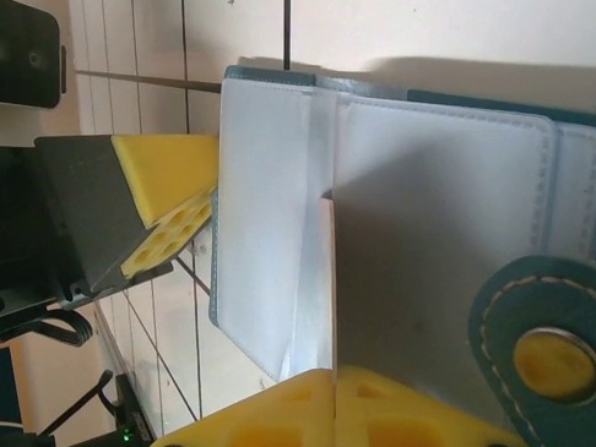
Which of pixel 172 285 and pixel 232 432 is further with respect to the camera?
pixel 172 285

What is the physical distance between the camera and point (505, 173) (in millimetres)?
76

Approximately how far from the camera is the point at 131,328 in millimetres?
464

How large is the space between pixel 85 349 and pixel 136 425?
0.31 meters

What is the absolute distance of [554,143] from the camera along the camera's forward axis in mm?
69

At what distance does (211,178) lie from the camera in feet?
0.61

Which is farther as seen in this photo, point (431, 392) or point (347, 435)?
point (431, 392)

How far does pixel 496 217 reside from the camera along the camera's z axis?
0.259ft

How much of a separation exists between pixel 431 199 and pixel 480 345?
34 mm

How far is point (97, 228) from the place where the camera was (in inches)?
6.98

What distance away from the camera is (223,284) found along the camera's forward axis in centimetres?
18.7

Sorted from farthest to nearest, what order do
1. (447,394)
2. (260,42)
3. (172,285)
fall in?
(172,285), (260,42), (447,394)

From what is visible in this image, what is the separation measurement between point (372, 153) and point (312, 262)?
1.62 inches

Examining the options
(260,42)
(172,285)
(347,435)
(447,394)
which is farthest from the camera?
(172,285)

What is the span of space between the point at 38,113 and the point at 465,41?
7.85 inches

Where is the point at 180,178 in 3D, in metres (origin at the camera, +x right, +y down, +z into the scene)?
(-0.042, -0.017, 0.179)

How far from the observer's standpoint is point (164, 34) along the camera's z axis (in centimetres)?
25.4

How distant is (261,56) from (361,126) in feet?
0.23

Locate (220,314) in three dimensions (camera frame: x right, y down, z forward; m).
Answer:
(-0.030, 0.035, 0.192)

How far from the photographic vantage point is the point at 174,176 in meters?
0.18

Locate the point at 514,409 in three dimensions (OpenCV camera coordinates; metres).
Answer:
(0.028, 0.024, 0.061)

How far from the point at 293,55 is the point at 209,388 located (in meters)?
0.19

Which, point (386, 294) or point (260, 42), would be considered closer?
point (386, 294)
